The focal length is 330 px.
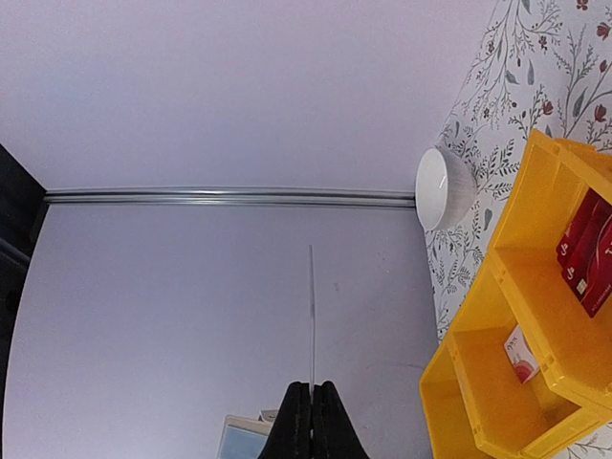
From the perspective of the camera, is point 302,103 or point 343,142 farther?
point 343,142

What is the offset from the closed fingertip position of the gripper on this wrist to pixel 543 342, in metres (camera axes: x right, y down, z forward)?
(0.161, 0.027, 0.081)

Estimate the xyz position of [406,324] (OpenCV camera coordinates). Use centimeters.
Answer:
(19.5, 18.9, 60.1)

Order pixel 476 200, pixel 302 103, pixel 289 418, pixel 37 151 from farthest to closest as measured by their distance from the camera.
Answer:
pixel 37 151 → pixel 302 103 → pixel 476 200 → pixel 289 418

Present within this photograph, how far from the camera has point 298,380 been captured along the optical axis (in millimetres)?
555

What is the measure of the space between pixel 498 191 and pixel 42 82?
746 millimetres

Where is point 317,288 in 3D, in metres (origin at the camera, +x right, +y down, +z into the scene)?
(0.020, 0.118, 0.634)

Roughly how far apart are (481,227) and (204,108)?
1.535ft

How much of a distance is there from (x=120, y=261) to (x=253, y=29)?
0.55m

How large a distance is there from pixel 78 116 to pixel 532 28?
724mm

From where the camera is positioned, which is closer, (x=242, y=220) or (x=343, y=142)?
(x=343, y=142)

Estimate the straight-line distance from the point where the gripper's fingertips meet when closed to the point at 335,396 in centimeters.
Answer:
1.5

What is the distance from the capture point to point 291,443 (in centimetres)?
6.1

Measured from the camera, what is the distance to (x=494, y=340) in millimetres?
309

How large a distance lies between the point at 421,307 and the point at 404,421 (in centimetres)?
22.9

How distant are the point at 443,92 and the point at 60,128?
0.72 metres

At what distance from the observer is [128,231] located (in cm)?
67.4

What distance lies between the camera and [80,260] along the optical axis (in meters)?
0.63

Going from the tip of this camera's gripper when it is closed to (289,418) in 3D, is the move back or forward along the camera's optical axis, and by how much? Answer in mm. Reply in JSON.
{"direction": "back", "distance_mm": 23}

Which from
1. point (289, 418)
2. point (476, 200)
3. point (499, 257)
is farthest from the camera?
point (476, 200)

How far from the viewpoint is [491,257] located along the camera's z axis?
257 millimetres

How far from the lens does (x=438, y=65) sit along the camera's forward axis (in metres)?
0.41

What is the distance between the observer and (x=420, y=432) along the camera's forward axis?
0.50m

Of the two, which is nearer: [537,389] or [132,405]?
[537,389]

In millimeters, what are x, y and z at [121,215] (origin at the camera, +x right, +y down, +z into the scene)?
(-444, -30, 694)

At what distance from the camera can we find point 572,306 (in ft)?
0.63

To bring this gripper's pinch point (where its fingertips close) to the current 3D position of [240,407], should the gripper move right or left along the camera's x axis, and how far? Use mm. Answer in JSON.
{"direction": "left", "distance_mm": 123}
